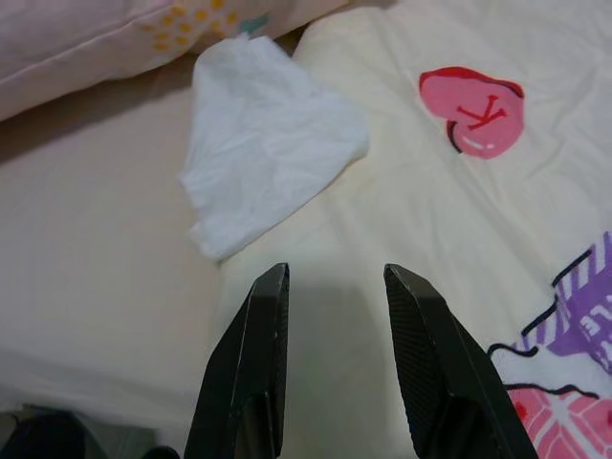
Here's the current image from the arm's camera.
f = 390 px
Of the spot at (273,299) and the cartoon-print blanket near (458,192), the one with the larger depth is the cartoon-print blanket near (458,192).
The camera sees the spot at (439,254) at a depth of 196 mm.
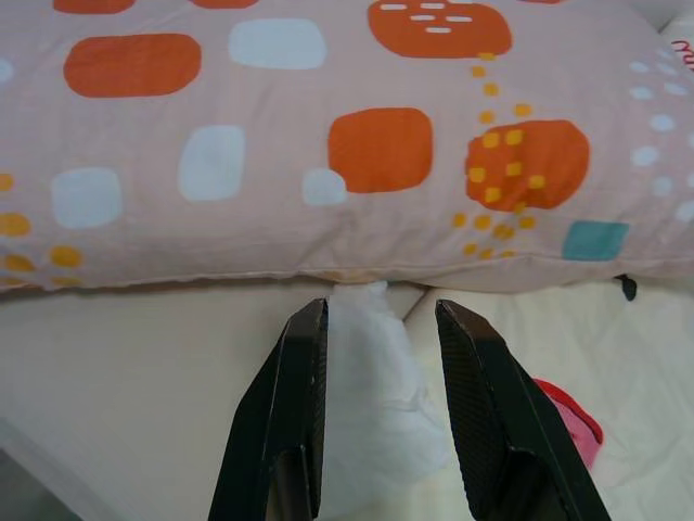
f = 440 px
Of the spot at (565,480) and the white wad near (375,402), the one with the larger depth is the white wad near (375,402).
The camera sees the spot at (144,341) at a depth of 311 mm.
